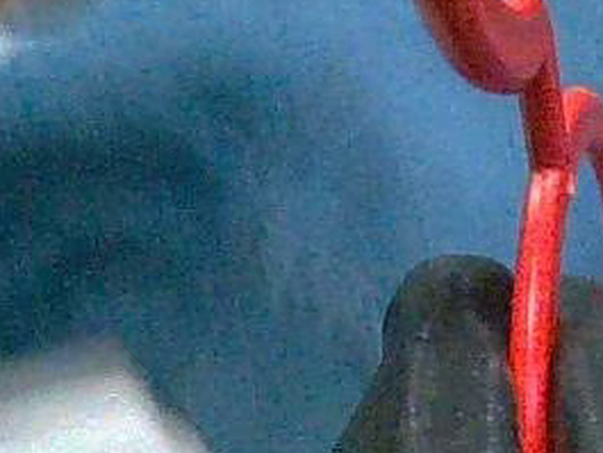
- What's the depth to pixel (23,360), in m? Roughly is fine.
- 0.28 m
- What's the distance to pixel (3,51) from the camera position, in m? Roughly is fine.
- 0.28 m
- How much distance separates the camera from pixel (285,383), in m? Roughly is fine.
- 0.23 m
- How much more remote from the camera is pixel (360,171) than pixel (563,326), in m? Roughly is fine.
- 0.15 m
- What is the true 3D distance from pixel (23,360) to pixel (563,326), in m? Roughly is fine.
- 0.23 m
